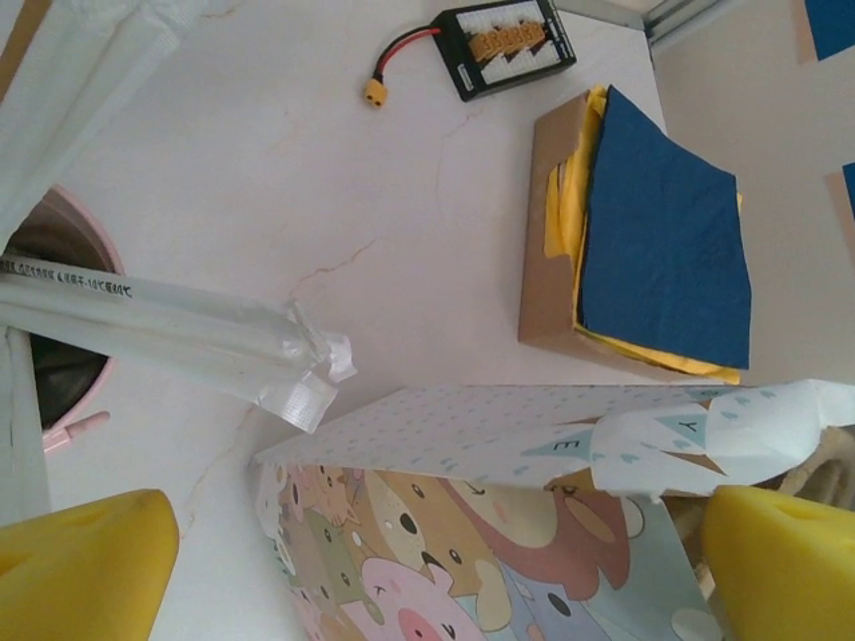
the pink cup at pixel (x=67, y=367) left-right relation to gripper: left
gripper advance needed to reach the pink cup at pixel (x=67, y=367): 7.7 centimetres
